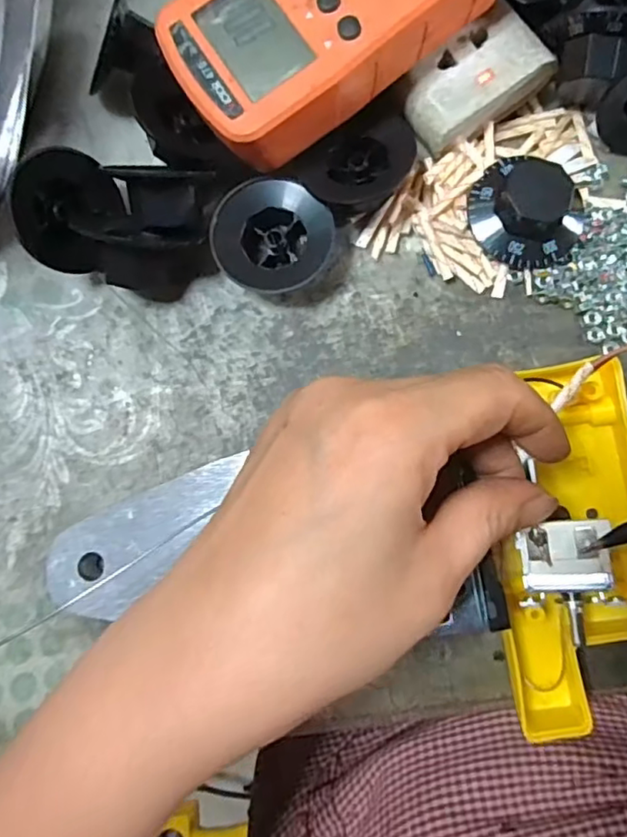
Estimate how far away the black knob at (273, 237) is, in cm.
25.0
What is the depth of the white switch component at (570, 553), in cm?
19.2
